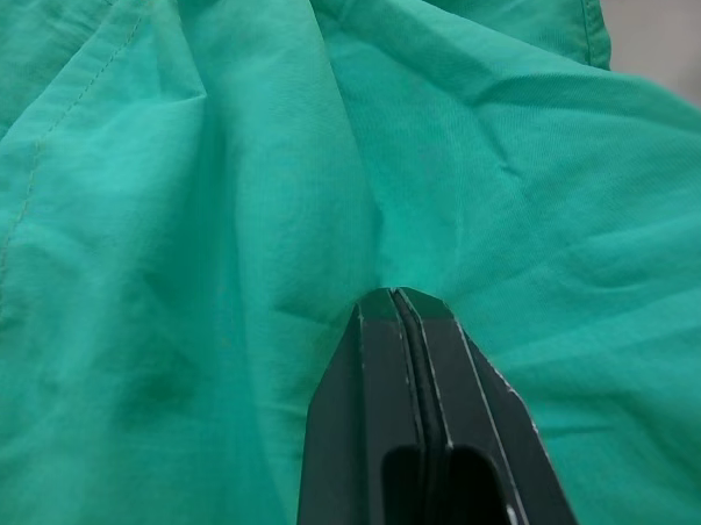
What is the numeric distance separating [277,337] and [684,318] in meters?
0.07

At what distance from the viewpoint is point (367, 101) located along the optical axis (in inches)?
4.56

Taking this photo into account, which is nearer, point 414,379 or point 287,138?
point 414,379

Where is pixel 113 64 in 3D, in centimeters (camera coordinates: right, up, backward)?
(-6.5, 5.4, -12.3)

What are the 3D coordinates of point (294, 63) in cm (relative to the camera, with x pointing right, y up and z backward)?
(-1.3, 4.6, -10.4)

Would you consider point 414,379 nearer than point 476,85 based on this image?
Yes

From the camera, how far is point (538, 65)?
0.325 feet

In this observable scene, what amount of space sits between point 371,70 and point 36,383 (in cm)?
10.2

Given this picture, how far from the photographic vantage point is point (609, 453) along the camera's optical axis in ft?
0.24

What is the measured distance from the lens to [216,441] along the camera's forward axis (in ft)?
0.26

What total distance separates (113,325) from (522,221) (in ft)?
0.27

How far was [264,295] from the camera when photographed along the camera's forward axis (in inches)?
3.31

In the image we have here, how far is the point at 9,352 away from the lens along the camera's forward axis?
0.09 m

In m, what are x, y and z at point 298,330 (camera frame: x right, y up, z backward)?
(-0.010, -0.012, -0.083)

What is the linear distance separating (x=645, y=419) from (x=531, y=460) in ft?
0.10

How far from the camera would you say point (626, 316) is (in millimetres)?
81

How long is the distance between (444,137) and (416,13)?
32 mm

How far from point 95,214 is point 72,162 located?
0.02 metres

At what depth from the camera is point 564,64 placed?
98mm

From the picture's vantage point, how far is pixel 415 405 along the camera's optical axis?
61mm

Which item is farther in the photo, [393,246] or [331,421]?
[393,246]
